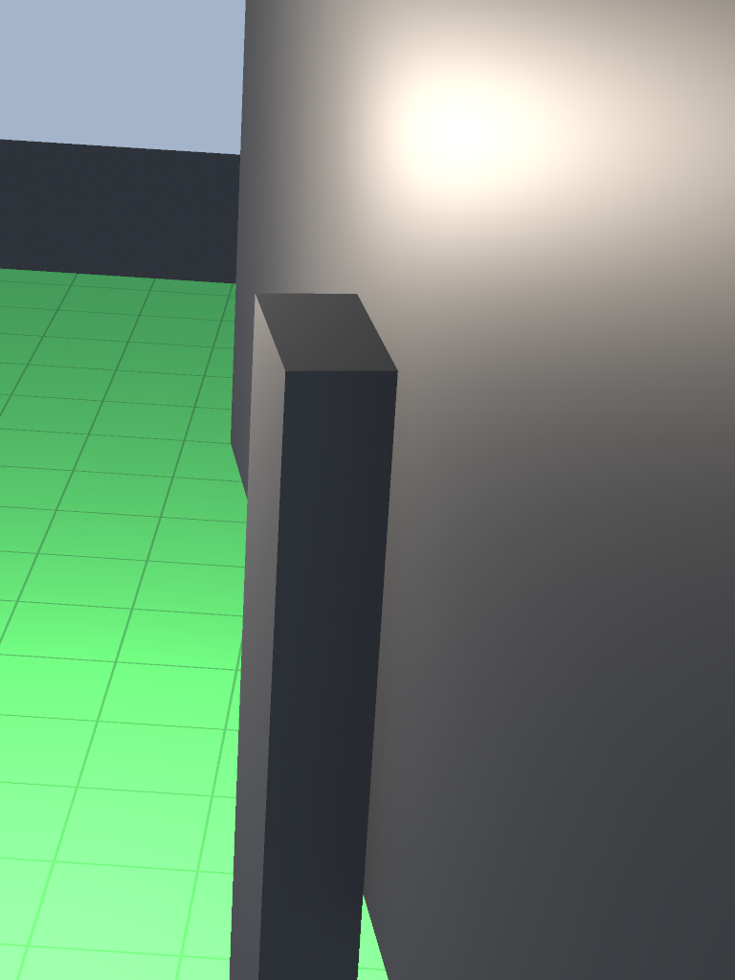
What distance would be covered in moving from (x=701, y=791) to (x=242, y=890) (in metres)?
0.296

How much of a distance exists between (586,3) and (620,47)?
2.0 centimetres

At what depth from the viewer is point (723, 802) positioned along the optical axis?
26.7 centimetres

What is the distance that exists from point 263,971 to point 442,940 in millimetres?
101

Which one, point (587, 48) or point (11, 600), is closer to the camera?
point (587, 48)

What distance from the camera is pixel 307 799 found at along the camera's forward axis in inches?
19.89

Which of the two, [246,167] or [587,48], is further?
[246,167]

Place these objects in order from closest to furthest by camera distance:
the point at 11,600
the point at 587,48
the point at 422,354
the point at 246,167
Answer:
the point at 587,48
the point at 422,354
the point at 246,167
the point at 11,600

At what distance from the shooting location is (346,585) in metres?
0.484

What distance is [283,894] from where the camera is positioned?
0.515 m

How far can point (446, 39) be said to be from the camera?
16.51 inches

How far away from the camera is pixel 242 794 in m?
0.551

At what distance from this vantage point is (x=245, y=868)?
0.547 m

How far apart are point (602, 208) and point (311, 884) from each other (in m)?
0.247

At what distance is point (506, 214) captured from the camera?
373 millimetres

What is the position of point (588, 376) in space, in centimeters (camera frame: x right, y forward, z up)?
(3.4, 32.4, 1.7)

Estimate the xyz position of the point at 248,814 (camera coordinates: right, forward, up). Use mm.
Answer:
(-30, 539, -83)

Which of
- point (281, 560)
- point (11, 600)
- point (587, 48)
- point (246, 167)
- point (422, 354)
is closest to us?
point (587, 48)

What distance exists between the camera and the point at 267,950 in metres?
0.520

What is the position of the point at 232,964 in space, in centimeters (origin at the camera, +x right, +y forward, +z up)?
(-3.7, 58.0, -13.0)

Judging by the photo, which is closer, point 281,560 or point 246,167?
point 281,560

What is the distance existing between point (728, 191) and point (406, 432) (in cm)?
20.8
